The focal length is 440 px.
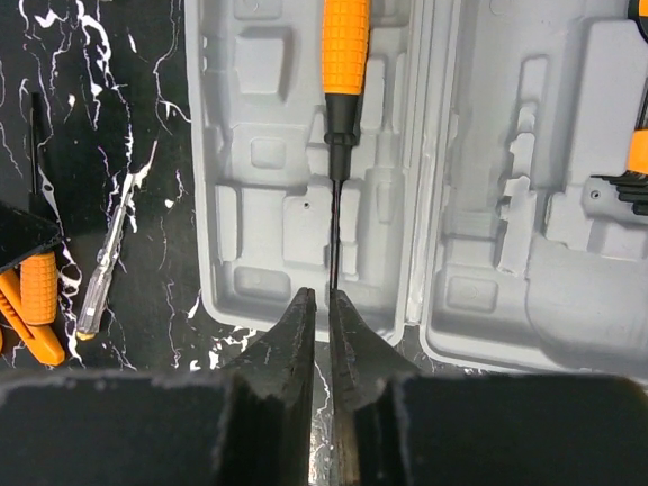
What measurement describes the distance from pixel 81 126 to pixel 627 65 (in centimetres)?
30.0

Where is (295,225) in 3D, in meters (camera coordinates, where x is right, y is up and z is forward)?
(-0.015, 0.009, 0.237)

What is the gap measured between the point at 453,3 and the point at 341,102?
0.212 ft

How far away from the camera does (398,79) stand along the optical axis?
0.205 m

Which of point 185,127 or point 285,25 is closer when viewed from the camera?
point 285,25

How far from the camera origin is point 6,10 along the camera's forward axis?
10.87 inches

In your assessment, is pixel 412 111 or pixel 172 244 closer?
pixel 412 111

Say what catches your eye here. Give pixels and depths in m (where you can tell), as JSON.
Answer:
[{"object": "clear-handled screwdriver", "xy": [104, 266]}, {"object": "orange-handled screwdriver", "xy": [345, 28], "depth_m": 0.198}]

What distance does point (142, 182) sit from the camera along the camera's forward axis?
28.2 centimetres

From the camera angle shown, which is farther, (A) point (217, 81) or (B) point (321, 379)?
(B) point (321, 379)

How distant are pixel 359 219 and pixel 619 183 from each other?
119 mm

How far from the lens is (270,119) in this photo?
0.236 m

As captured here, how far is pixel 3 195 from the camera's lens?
0.319 m

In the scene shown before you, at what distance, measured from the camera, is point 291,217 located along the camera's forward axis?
0.237 meters

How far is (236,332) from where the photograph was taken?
0.293 metres

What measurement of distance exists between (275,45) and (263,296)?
139mm

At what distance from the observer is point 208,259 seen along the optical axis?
25.7 cm

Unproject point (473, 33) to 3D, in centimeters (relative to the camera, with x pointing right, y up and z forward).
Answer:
(6.8, 9.6, 20.0)
